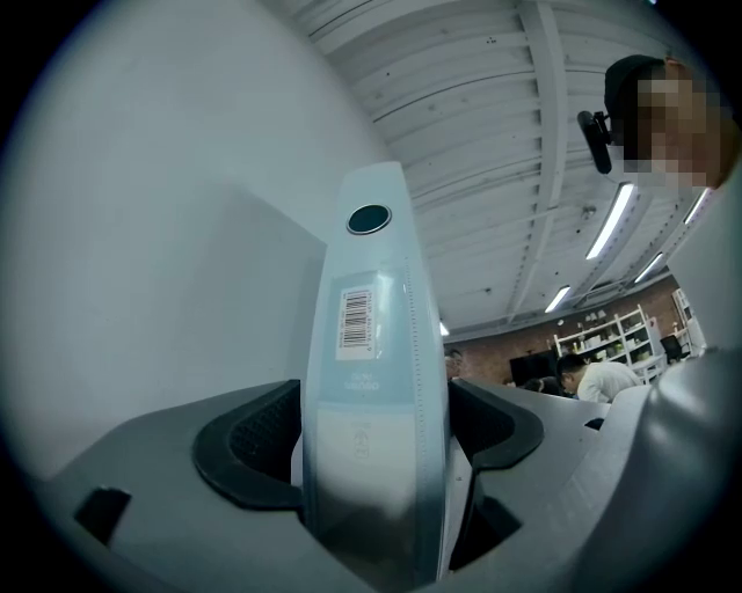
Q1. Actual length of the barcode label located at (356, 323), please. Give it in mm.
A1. 33mm.

